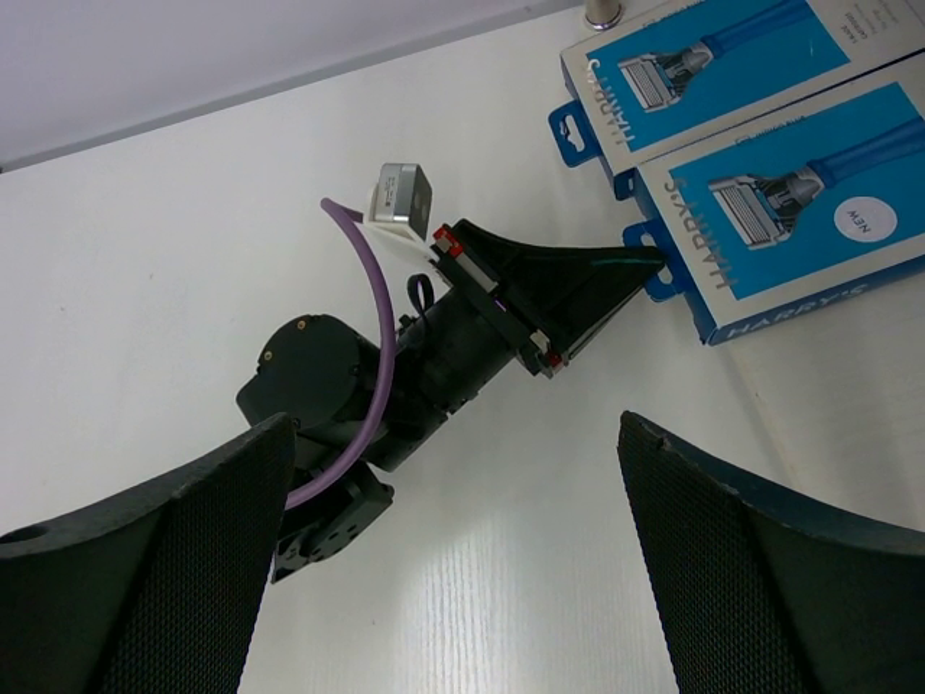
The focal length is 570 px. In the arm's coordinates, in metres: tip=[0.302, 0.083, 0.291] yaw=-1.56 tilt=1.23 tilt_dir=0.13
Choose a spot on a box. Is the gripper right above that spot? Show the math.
Box: pixel (791, 213)
Going straight down, the gripper lands at: (588, 504)
Offset right in the image ≈ 0.138 m
Offset up in the image ≈ 0.145 m
Image right, in the arm's axes = (cos(yaw), sin(yaw)) = (cos(-1.56), sin(-1.56)) = (0.011, -1.000)
Image up, in the arm's axes = (-sin(yaw), cos(yaw)) = (1.000, 0.011)
Move = offset right · image right + offset up · image up = 0.138 · (0.011, -1.000) + 0.145 · (1.000, 0.011) = (0.147, -0.136) m
Goal = tip + move = (0.302, 0.083) + (0.147, -0.136) = (0.449, -0.053) m
Length of the move = √(0.147² + (-0.136)²) = 0.200 m
Lined up (within 0.02 m)? 0.200 ≥ 0.02, so no
